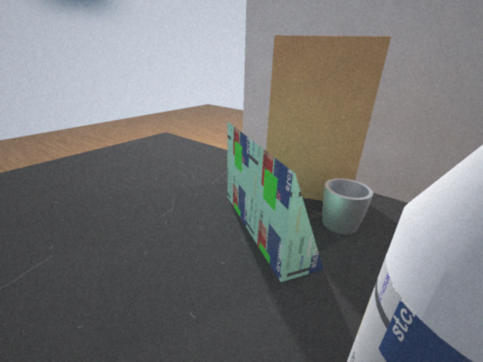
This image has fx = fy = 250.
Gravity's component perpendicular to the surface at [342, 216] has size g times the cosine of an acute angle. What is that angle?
83 deg
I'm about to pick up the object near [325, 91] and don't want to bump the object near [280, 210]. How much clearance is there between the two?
9 mm
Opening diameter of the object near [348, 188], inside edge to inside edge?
42 mm
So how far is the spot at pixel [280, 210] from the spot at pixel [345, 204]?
97 mm
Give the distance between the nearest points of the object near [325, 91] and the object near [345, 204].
24 mm
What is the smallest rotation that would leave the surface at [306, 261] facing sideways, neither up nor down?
0 deg
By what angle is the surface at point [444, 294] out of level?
90 deg
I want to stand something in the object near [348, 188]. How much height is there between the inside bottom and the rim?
42 mm
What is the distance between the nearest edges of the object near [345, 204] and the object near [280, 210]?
43 mm
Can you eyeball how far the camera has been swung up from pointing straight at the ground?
63 deg
